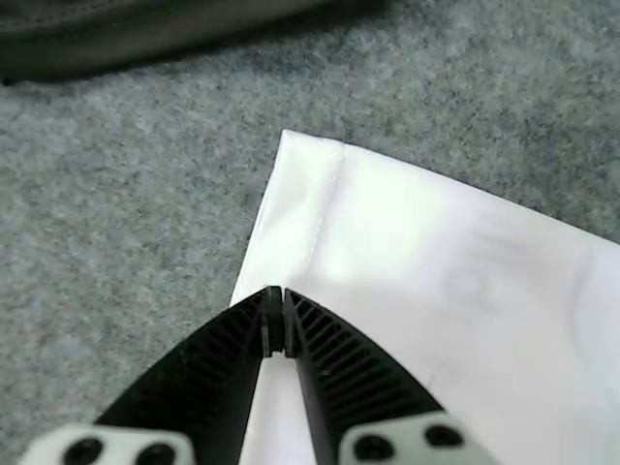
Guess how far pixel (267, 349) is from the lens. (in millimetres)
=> 115 millimetres
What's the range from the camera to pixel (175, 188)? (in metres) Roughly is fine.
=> 0.14 metres
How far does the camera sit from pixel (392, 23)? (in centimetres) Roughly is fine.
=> 14 centimetres
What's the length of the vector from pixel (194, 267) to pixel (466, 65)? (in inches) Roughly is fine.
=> 4 inches
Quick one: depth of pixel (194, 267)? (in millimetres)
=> 140 millimetres
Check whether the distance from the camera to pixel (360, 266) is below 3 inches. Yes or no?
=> no
